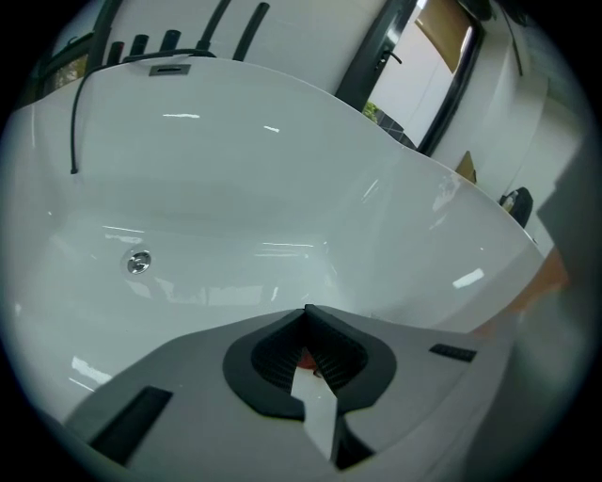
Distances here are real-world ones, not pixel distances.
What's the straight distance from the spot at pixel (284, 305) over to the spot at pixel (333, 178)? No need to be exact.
350 mm
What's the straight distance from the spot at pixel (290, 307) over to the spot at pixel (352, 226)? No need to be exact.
290 mm
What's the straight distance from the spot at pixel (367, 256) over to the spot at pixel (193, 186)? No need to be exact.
485 mm
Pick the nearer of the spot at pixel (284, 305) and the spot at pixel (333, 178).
The spot at pixel (284, 305)
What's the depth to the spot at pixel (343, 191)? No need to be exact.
395 mm
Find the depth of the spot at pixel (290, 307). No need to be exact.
317 mm
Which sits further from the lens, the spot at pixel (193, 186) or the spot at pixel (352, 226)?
The spot at pixel (352, 226)
